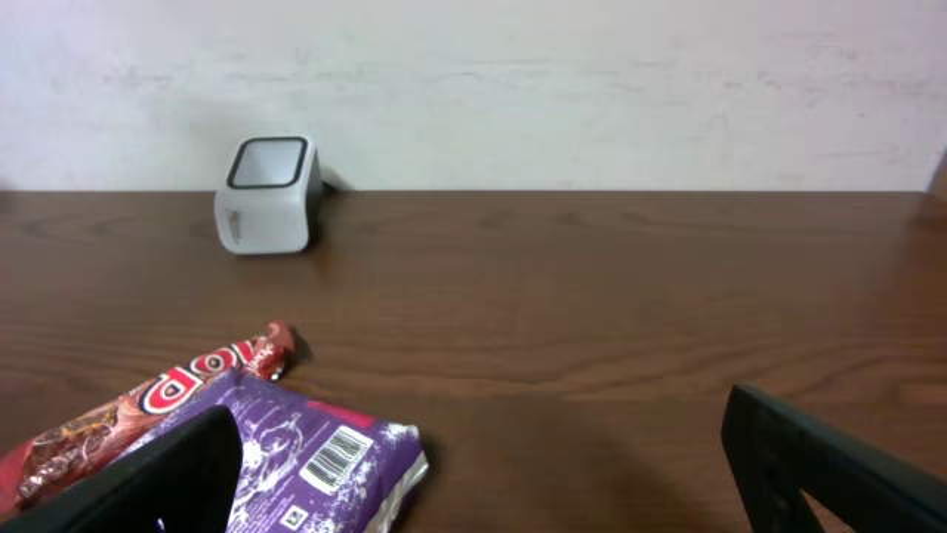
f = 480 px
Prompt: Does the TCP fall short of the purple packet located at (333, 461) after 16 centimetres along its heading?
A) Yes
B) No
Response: B

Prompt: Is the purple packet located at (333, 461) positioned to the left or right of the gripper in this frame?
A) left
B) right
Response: A

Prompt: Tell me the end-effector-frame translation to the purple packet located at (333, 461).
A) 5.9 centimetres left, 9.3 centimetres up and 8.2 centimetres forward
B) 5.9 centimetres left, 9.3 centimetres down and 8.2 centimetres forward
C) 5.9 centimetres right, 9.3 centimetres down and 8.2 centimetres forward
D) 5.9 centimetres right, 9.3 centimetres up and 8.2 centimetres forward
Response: B

